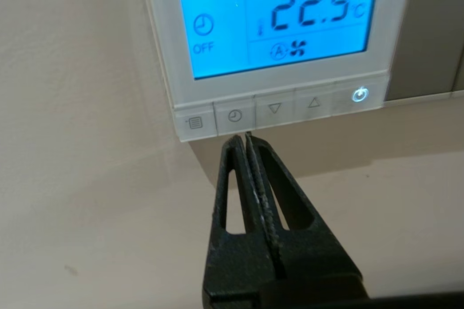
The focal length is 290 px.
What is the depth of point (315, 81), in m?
0.10
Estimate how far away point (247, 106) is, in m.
0.11
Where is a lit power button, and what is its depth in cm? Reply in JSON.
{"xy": [360, 95], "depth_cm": 10.9}
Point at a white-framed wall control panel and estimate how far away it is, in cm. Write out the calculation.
Pixel: (277, 84)
Edge pixels: (163, 71), (390, 71)
Size in pixels = 390 - 163 = 227 px
Real size ≈ 8.3 cm
Distance from the camera = focal length × real size / size in pixels = 290 × 8.3 / 227 = 10.6 cm
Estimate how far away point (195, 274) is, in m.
0.19
